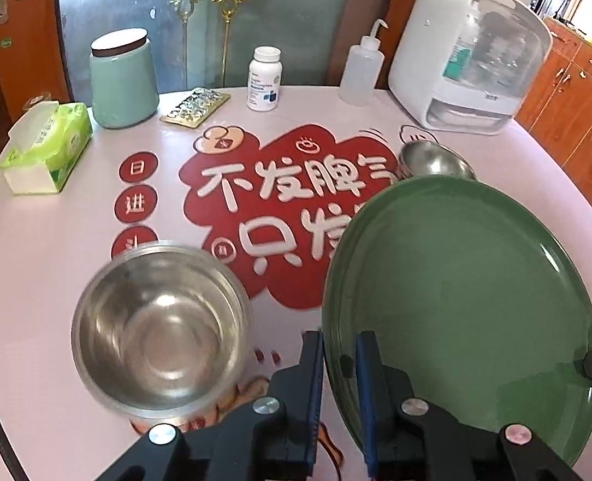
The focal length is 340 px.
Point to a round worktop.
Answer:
[36,281]

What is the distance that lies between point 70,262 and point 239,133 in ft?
0.960

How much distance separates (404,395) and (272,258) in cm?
27.5

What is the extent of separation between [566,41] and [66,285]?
243.9 centimetres

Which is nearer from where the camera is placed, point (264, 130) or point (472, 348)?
point (472, 348)

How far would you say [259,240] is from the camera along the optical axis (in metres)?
0.361

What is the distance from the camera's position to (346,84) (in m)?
0.555

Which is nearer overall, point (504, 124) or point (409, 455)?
point (409, 455)

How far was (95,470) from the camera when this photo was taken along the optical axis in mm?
195

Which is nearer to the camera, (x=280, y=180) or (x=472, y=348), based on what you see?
(x=472, y=348)

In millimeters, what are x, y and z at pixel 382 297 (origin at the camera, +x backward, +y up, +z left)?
(-145, -25, -38)

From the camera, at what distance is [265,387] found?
0.267 meters

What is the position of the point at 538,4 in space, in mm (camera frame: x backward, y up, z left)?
(-1649, 1955, -1837)

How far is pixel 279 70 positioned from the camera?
1.550 ft

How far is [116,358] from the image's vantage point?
0.247 m

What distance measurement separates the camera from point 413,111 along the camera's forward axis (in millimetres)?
552

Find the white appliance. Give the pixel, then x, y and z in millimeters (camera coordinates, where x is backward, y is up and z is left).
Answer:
[474, 56], at (-472, 335, -305)

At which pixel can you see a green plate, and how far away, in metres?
[456,301], 0.153 metres

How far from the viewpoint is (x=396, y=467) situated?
0.058 m

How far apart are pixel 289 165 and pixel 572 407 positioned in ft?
1.339
